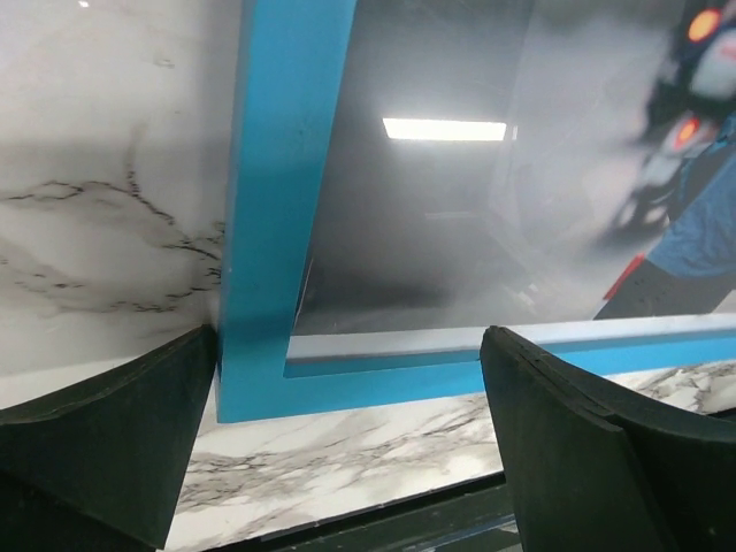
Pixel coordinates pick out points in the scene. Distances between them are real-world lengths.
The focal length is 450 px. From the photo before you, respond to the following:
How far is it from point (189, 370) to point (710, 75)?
0.192m

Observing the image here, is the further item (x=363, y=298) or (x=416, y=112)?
(x=363, y=298)

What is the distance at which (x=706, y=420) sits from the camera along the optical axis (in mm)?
74

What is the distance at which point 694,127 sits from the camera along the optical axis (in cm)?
16.2

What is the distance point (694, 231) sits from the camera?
19.8 cm

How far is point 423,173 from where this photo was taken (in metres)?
0.137

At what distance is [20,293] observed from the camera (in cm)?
12.0

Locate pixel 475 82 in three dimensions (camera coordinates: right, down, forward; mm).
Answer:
(29, -55, 125)

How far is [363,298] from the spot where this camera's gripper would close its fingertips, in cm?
1.6

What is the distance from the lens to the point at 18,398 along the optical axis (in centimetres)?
14.0

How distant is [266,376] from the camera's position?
0.502 ft

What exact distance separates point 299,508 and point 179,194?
19.3cm

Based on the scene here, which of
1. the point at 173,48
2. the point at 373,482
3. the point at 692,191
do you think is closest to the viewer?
the point at 173,48

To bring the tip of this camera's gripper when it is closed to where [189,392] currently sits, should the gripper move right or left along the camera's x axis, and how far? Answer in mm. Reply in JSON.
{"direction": "left", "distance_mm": 44}

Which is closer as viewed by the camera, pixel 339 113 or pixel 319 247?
pixel 339 113

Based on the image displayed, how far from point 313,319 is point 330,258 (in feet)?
0.080

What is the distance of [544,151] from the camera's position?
14.7 centimetres

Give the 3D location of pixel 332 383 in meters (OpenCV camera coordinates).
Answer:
(-0.014, 0.038, 0.168)

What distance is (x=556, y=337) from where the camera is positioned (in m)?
0.208

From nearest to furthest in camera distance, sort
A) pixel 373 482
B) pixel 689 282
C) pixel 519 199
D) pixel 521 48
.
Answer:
pixel 521 48 < pixel 519 199 < pixel 689 282 < pixel 373 482

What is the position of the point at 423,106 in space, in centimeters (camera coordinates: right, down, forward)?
(1.5, -4.8, 12.4)

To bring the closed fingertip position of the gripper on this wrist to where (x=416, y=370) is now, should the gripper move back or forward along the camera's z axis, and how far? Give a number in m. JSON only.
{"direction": "forward", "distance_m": 0.032}

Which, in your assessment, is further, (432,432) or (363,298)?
(432,432)

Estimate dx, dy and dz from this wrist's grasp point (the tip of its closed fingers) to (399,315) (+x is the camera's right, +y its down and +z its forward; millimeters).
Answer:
(17, -6, 20)

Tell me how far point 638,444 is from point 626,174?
131 millimetres

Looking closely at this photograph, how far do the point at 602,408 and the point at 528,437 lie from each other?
0.030 metres

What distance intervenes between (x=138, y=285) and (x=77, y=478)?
65mm
